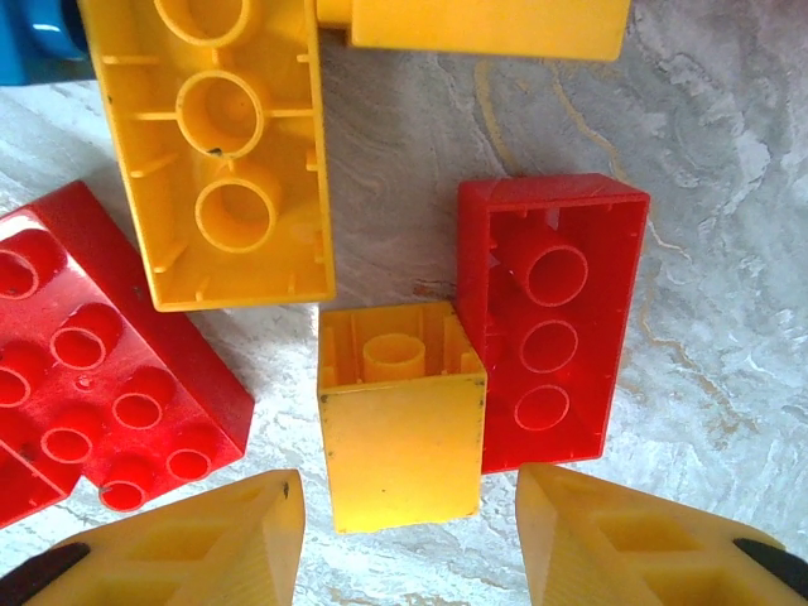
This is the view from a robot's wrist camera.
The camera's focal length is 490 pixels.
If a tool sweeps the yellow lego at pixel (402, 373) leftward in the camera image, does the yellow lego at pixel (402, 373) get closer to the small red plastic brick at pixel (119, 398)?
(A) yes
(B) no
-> A
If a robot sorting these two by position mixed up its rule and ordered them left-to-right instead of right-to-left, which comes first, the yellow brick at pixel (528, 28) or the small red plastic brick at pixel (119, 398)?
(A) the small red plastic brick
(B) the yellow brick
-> A
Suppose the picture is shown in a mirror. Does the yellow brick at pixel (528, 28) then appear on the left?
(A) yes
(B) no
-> A
